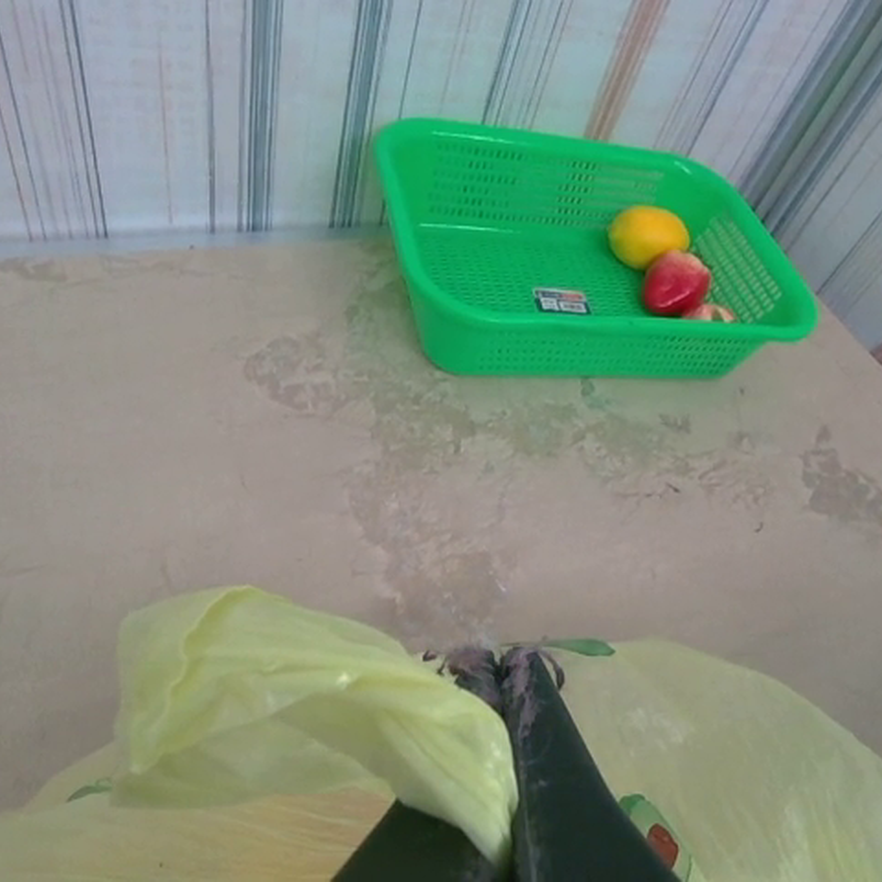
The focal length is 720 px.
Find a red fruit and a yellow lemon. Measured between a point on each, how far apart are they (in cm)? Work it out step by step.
Red fruit: at (675, 285), depth ≈ 69.1 cm
Yellow lemon: at (647, 230), depth ≈ 71.9 cm
Gap across the image ≈ 6.5 cm
Depth gap = 71.9 - 69.1 = 2.8 cm
Straight-line distance = sqrt(gap across the image^2 + depth gap^2) = sqrt(6.5^2 + 2.8^2) = 7.1 cm
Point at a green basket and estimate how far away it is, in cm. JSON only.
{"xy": [500, 212], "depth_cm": 71.7}
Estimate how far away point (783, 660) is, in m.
0.51
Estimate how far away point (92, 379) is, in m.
0.49
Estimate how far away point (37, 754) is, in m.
0.35
